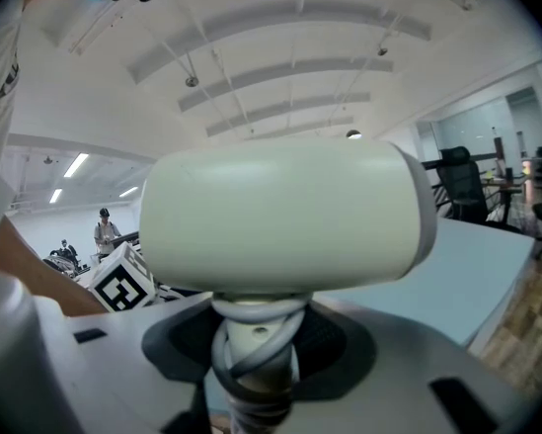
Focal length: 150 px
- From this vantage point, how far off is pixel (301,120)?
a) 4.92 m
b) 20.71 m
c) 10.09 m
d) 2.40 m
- a
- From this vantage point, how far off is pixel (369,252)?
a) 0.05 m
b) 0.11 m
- a
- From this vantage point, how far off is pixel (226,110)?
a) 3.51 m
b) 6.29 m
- a
